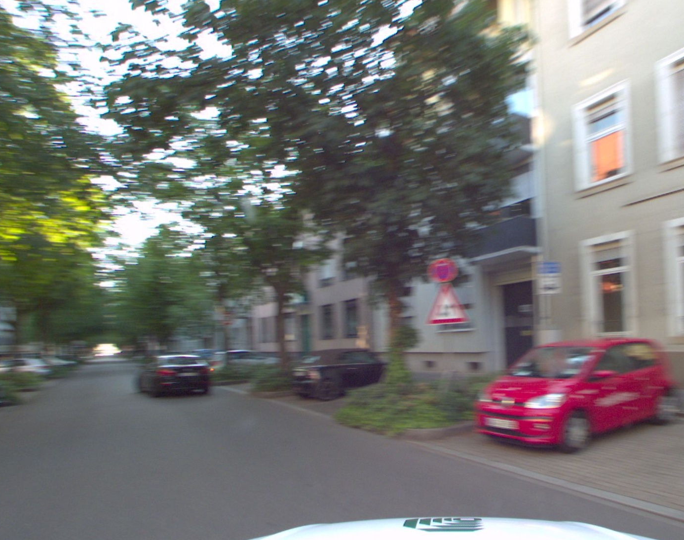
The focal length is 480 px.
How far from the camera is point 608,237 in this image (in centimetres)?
1141

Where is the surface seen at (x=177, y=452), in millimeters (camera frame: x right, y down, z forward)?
(-2417, 2763, 7597)

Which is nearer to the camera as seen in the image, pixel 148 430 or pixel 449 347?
pixel 148 430

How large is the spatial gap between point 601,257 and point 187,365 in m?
13.8

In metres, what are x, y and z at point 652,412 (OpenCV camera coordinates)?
(4.85, 2.15, 6.52)

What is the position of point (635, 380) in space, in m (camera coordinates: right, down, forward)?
(4.41, 1.60, 6.37)

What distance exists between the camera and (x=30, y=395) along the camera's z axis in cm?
2309

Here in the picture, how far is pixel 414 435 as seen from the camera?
24.3 ft

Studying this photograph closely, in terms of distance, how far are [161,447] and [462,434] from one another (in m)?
4.91

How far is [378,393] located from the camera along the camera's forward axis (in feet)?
29.4

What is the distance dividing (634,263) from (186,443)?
34.1ft

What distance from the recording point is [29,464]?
305 inches

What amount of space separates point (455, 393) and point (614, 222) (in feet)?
22.3

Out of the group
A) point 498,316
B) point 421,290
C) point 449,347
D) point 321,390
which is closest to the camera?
point 321,390

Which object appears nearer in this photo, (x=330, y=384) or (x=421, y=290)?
(x=330, y=384)

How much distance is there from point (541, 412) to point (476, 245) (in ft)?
22.7

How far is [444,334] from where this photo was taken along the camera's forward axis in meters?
17.6

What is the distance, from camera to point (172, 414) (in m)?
12.4

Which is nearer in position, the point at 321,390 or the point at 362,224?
the point at 362,224

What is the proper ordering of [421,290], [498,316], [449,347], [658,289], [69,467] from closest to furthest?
[69,467], [658,289], [498,316], [449,347], [421,290]

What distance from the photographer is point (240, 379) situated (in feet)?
73.3

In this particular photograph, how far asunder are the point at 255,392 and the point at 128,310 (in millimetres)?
43881

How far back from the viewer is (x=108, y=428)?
1103cm
